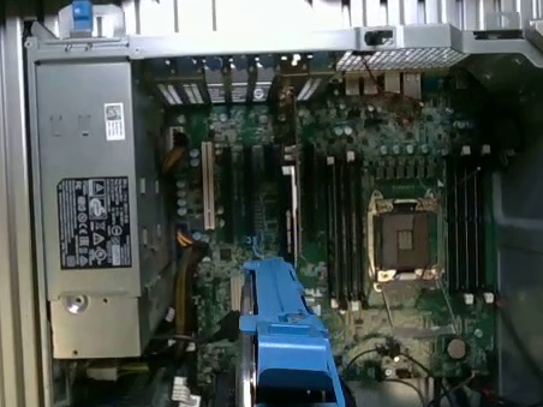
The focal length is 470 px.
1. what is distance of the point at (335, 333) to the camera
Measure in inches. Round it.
19 inches
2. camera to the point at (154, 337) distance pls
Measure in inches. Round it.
15 inches
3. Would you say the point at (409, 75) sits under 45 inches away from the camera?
yep
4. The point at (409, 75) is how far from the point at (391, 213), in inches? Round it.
5 inches
